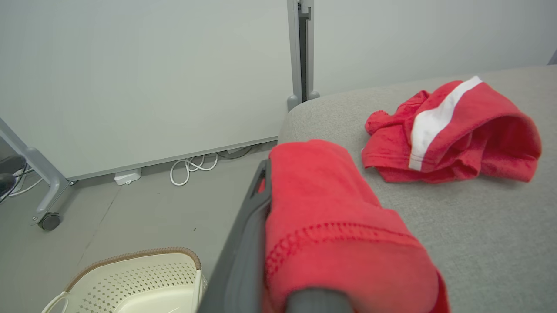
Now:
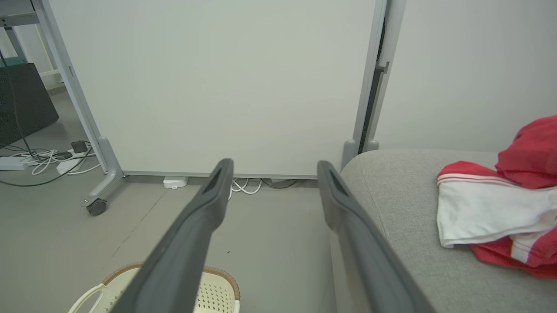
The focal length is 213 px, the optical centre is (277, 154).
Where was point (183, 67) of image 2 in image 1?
[91, 50]
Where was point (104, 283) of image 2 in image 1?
[66, 290]
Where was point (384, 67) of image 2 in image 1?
[307, 13]
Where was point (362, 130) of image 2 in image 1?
[301, 84]
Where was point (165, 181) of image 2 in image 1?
[116, 177]
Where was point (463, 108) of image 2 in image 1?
[391, 44]
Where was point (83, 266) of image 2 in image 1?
[51, 281]
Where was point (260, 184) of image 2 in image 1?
[217, 158]
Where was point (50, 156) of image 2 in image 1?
out of view
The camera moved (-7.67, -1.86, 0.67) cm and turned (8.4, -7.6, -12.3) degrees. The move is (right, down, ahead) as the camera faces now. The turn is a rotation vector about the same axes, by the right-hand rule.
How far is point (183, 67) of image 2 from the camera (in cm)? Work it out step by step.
Same point in image 1: (91, 50)
Lens distortion: too large to triangulate
Depth by eye ~ 66.4 cm
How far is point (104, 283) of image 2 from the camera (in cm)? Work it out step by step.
Same point in image 1: (66, 290)
Lens distortion: too large to triangulate
Depth by eye ~ 40.7 cm
